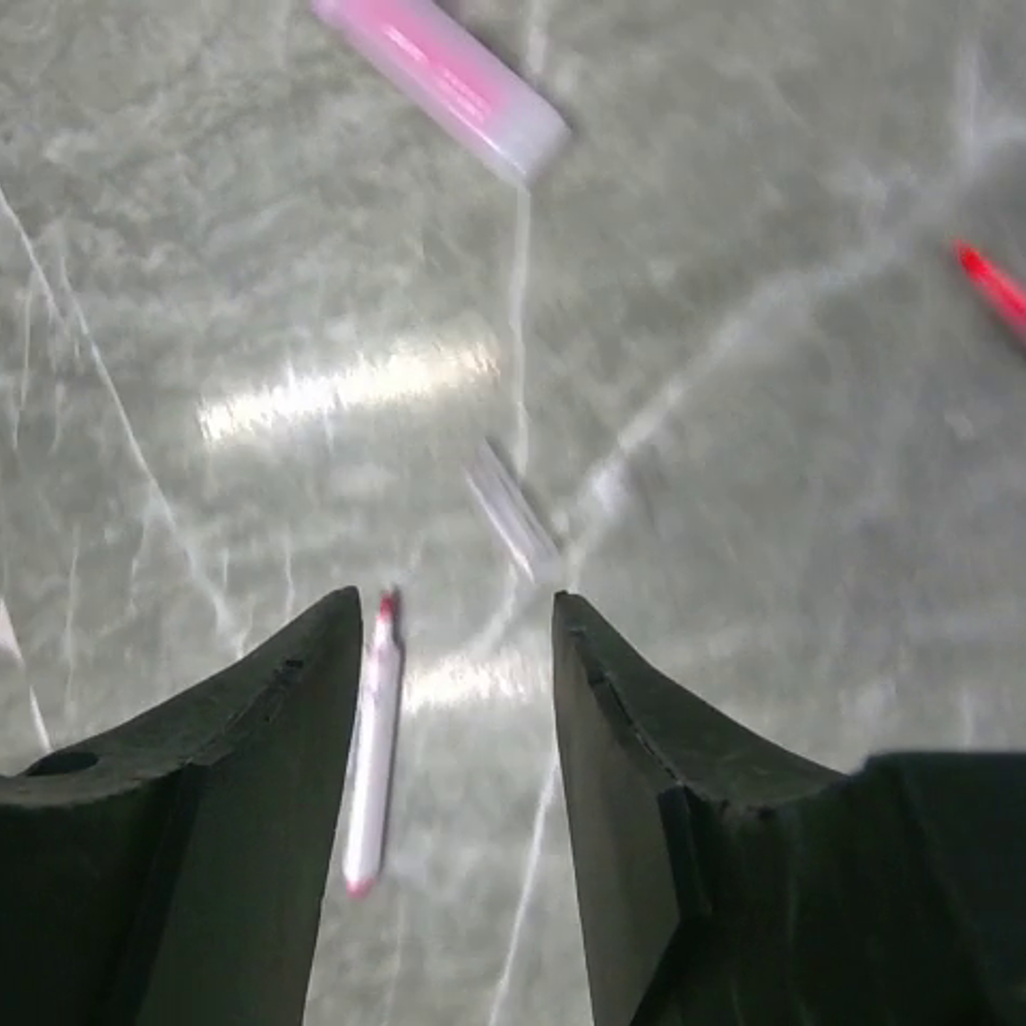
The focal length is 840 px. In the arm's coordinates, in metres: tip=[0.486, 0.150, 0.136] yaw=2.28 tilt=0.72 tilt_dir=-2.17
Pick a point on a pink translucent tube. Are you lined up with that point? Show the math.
Pink translucent tube: pixel (411, 41)
Spot straight below the gripper: (554, 498)
Offset right in the picture ≈ -0.040 m
Offset up in the picture ≈ 0.130 m
Picture right, in the arm's axes = (cos(yaw), sin(yaw)) = (cos(2.28), sin(2.28)) = (-0.651, 0.759)
Picture up, in the arm's axes = (-sin(yaw), cos(yaw)) = (-0.759, -0.651)
Move = offset right × picture right + offset up × picture up = -0.040 × (-0.651, 0.759) + 0.130 × (-0.759, -0.651) = (-0.073, -0.115) m
Target = tip + move = (0.486, 0.150) + (-0.073, -0.115) = (0.413, 0.035) m
Length of the move = √((-0.073)² + (-0.115)²) = 0.136 m
Lined up (within 0.02 m)? 0.136 ≥ 0.02, so no
